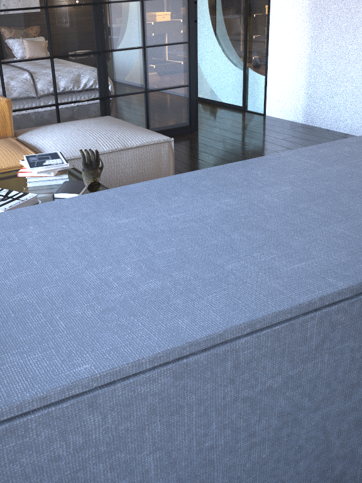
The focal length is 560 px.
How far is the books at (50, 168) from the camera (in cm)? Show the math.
Endpoints: (21, 164), (70, 167)
True span ≈ 24.9 cm
Span in pixels = √((70 − 21)² + (167 − 164)²) = 49 px
Distance = focal length × true span / span in pixels = 560 × 24.9 / 49 = 284.6 cm
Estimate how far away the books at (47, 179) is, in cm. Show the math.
Endpoints: (26, 183), (68, 176)
True span ≈ 21.7 cm
Span in pixels = √((68 − 26)² + (183 − 176)²) = 43 px
Distance = focal length × true span / span in pixels = 560 × 21.7 / 43 = 282.6 cm
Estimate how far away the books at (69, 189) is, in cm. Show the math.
Endpoints: (53, 194), (85, 187)
True span ≈ 15.6 cm
Span in pixels = √((85 − 53)² + (194 − 187)²) = 33 px
Distance = focal length × true span / span in pixels = 560 × 15.6 / 33 = 264.7 cm
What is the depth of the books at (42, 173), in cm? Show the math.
Endpoints: (19, 163), (60, 170)
True span ≈ 21.1 cm
Span in pixels = √((60 − 19)² + (170 − 163)²) = 42 px
Distance = focal length × true span / span in pixels = 560 × 21.1 / 42 = 281.3 cm
